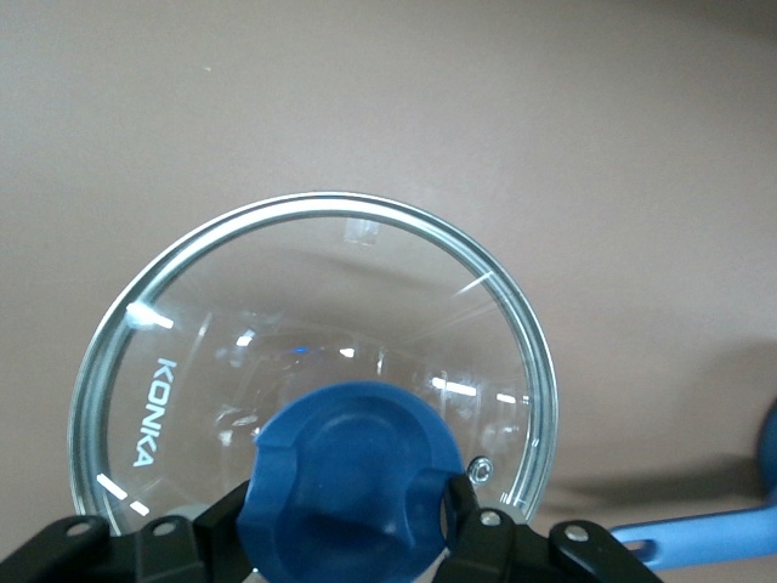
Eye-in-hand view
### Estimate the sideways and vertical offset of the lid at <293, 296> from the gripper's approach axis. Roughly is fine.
Move 2 inches left and 2 inches up.

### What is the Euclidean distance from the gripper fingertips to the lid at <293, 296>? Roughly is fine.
I estimate 8 inches.

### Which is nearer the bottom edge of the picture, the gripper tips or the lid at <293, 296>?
The gripper tips are nearer the bottom of the picture than the lid at <293, 296>.

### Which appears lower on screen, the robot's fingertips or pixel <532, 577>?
Pixel <532, 577> is lower in the camera image.

